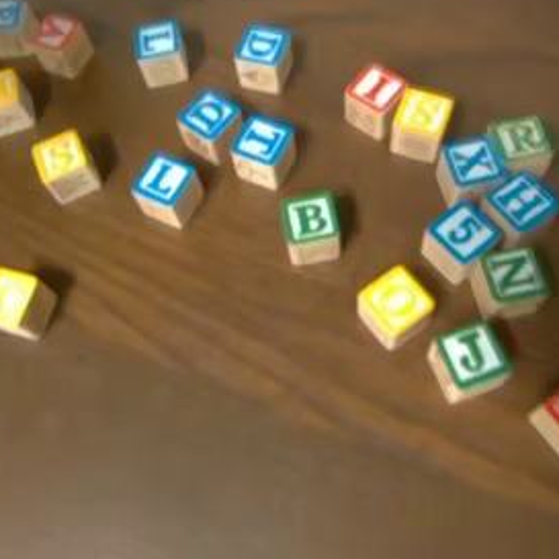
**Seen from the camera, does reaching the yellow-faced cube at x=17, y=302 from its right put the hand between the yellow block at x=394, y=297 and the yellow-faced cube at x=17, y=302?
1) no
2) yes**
2

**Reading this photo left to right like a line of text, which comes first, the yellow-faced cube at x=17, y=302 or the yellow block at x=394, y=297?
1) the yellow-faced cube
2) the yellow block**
1

